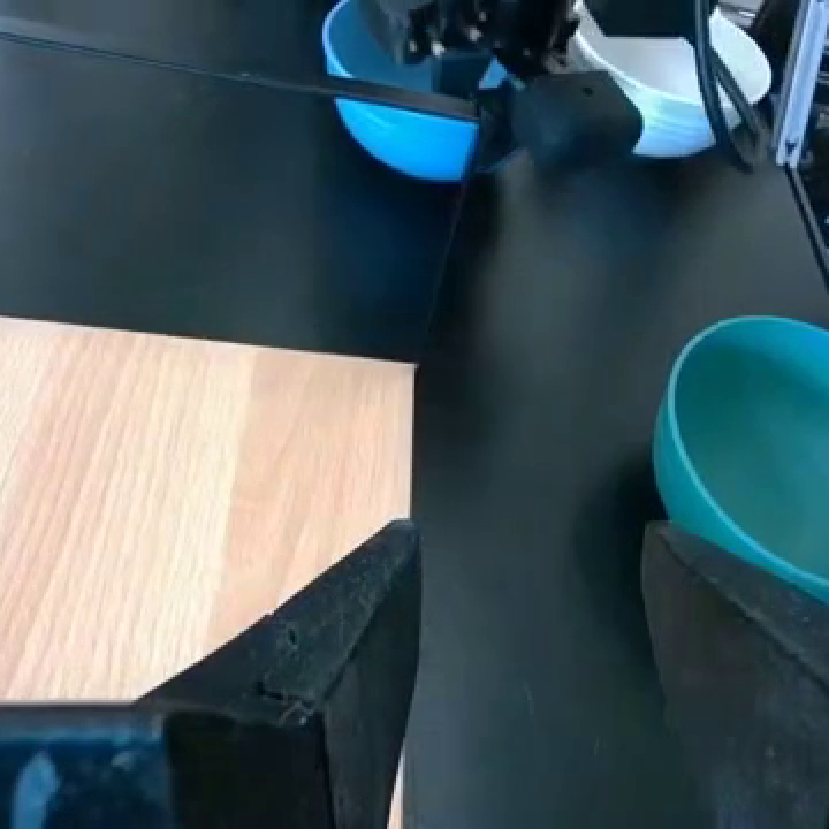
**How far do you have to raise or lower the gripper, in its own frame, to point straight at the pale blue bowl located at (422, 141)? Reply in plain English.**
The gripper's vertical error to the pale blue bowl located at (422, 141), expressed in its own frame, is 6.1 centimeters up.

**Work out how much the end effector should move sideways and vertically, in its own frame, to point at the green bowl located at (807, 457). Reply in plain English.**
To center the green bowl located at (807, 457) on the tool axis, the gripper moves 17.3 centimeters right and 10.0 centimeters down.

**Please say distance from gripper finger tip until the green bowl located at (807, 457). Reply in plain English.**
The gap from the gripper tips to the green bowl located at (807, 457) is around 34.0 centimeters.

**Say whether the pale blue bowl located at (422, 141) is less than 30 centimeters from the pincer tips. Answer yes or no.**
No.

